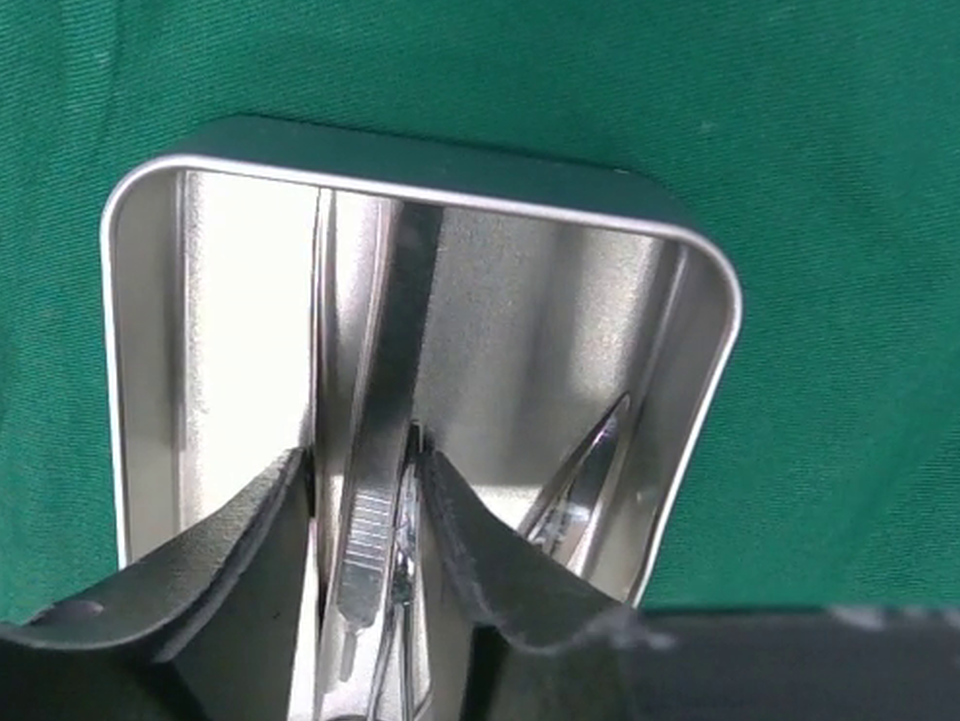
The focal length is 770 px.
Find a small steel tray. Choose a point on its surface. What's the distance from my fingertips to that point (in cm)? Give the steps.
Where the fingertips would meet: at (366, 464), depth ≈ 14.9 cm
Small steel tray: at (576, 300), depth ≈ 13.3 cm
Forward = object depth − fingertip depth = 13.3 − 14.9 = -1.6 cm
Right of the fingertips ≈ 3.7 cm
Down from the fingertips ≈ -3.0 cm
Straight-line distance = √(forward² + right² + down²) = √((-1.6)² + 3.7² + (-3.0)²) = 5.0 cm
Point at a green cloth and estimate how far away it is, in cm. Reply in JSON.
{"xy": [795, 61], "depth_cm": 10.9}
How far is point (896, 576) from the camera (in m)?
0.153
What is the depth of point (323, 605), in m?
0.172
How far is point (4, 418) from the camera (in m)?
0.159
